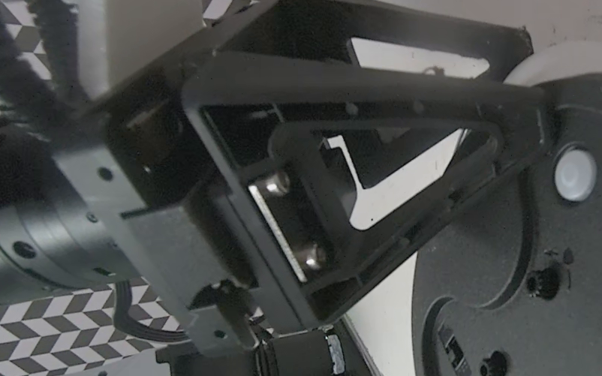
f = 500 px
[request] Which is further into the scene, the point at (39, 197) or the point at (297, 289)?
[reply] The point at (39, 197)
[request] Q: distance between the point at (543, 267) and the point at (571, 357) in centimetres?
[reply] About 2.3 cm
[request] What's the as-the-crow-flies distance from the point at (39, 197) to the point at (483, 296) in centimetres?
[reply] About 13.3 cm
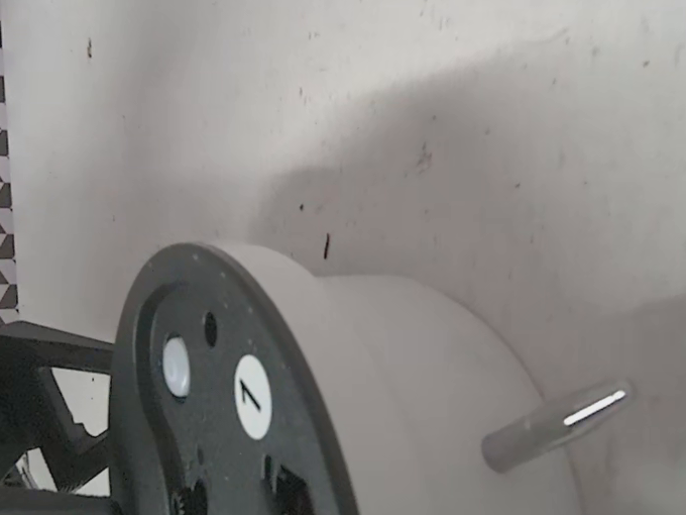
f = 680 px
[request] Which is further into the scene, the point at (282, 479) or the point at (572, 278)?
[reply] The point at (572, 278)
[request] Q: distance between the point at (99, 182) and the point at (325, 478) in centimetres?
[reply] About 28.7 cm
[request] What's the as-the-crow-flies distance from the point at (657, 331) to the point at (510, 6) in centimetres?
[reply] About 5.9 cm
